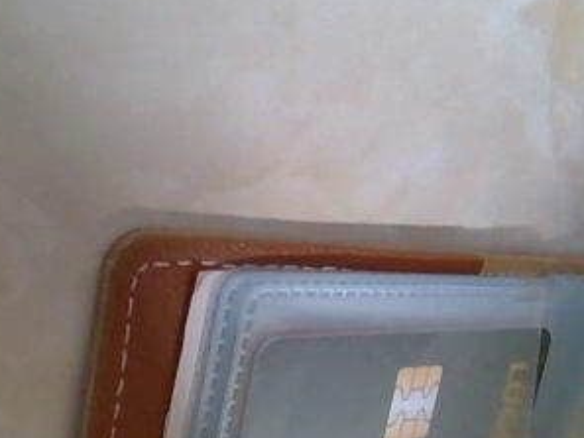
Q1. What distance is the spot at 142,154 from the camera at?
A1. About 80 mm.

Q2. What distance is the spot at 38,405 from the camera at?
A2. About 80 mm.

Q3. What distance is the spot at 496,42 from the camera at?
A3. About 109 mm.

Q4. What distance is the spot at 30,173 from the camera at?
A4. About 73 mm.

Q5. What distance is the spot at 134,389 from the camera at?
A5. About 82 mm.

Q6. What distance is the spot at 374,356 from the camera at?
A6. About 100 mm.

